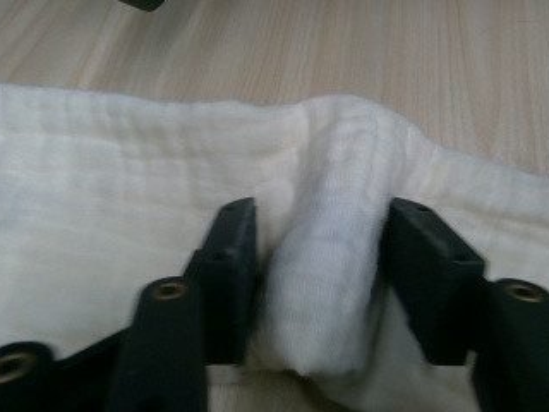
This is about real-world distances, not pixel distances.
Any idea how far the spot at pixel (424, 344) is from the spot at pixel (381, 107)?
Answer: I get 64 millimeters.
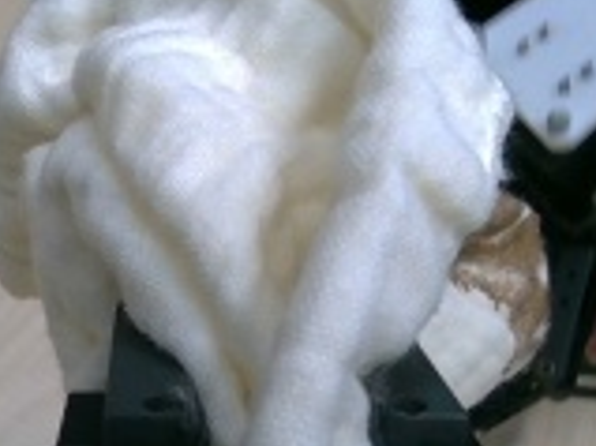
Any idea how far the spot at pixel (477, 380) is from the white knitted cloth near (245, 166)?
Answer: I get 57 millimeters.
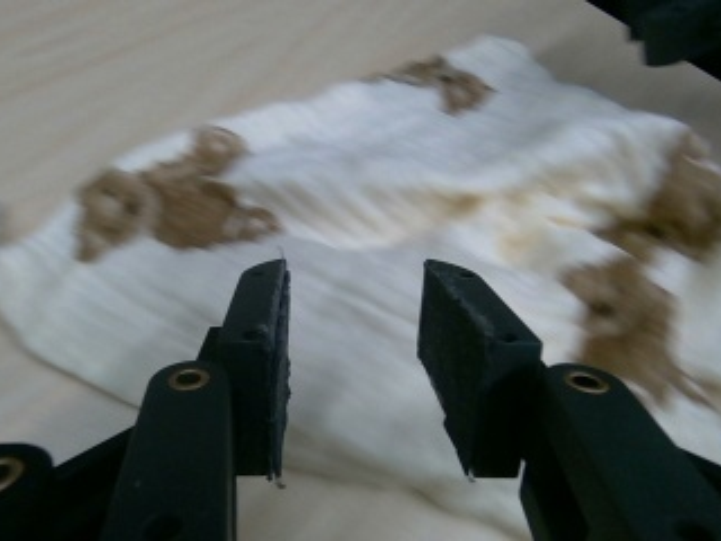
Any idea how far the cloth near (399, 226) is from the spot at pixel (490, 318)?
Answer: I get 115 millimeters.
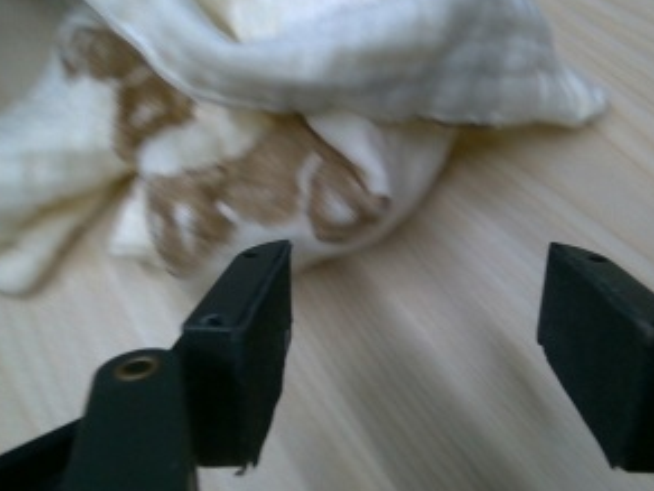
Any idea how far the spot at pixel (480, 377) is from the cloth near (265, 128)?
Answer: I get 82 millimeters.
